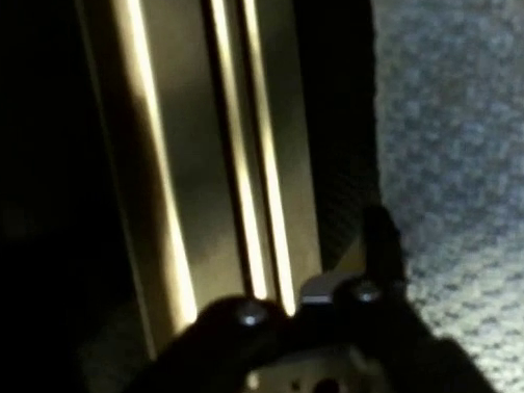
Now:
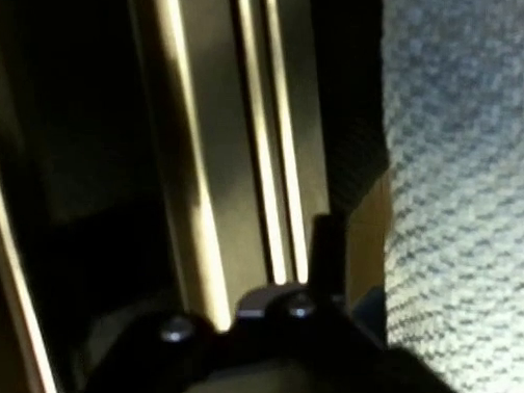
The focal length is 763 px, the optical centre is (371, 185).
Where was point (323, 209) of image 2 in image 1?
[314, 264]
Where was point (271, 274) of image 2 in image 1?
hidden
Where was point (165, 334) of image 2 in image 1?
on the gripper
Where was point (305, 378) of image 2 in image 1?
on the gripper
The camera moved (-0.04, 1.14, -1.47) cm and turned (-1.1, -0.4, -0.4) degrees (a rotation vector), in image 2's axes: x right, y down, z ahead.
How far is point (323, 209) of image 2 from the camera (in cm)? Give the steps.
Match in image 1: (314, 264)
Lens distortion: small
With the camera's turn undone = (314, 264) rotated by (1.1, 0.4, 0.4) degrees = (319, 249)
Parallax in y = 249 - 209 = 40 px
Pixels from centre = 249 - 185 = 64 px
Depth = (focal length * move down - pixels from centre * move ahead) / parallax = (763 * 1.14 - 64 * (-1.47)) / 40 = (869.82 - (-94.08)) / 40 = 963.9 / 40 = 24.1 cm
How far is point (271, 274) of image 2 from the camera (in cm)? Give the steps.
Match in image 1: hidden, so can't triangulate
Depth by eye ≈ 20.4 cm
